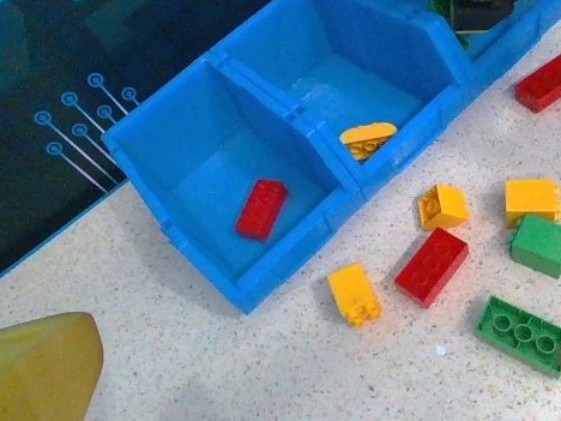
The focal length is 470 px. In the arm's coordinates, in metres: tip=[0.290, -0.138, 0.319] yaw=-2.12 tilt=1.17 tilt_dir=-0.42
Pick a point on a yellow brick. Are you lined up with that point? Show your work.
Yellow brick: pixel (353, 292)
Spot straight below the gripper: below the image
Offset right in the image ≈ -0.062 m
Offset up in the image ≈ 0.134 m
Image right, in the arm's axes = (cos(yaw), sin(yaw)) = (cos(-2.12), sin(-2.12)) = (-0.522, -0.853)
Image up, in the arm's axes = (-sin(yaw), cos(yaw)) = (0.853, -0.522)
Move = offset right · image right + offset up · image up = -0.062 · (-0.522, -0.853) + 0.134 · (0.853, -0.522) = (0.147, -0.017) m
Target = tip + move = (0.290, -0.138) + (0.147, -0.017) = (0.437, -0.155) m
Distance to move = √(0.147² + (-0.017)²) = 0.148 m
Lined up (within 0.02 m)? 0.148 ≥ 0.02, so no
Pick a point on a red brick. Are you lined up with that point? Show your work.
Red brick: pixel (263, 209)
Spot straight below the gripper: below the image
Offset right in the image ≈ -0.156 m
Offset up in the image ≈ 0.239 m
Image right, in the arm's axes = (cos(yaw), sin(yaw)) = (cos(-2.12), sin(-2.12)) = (-0.522, -0.853)
Image up, in the arm's axes = (-sin(yaw), cos(yaw)) = (0.853, -0.522)
Move = offset right · image right + offset up · image up = -0.156 · (-0.522, -0.853) + 0.239 · (0.853, -0.522) = (0.285, 0.008) m
Target = tip + move = (0.290, -0.138) + (0.285, 0.008) = (0.575, -0.130) m
Distance to move = √(0.285² + 0.008²) = 0.285 m
Lined up (within 0.02 m)? 0.285 ≥ 0.02, so no
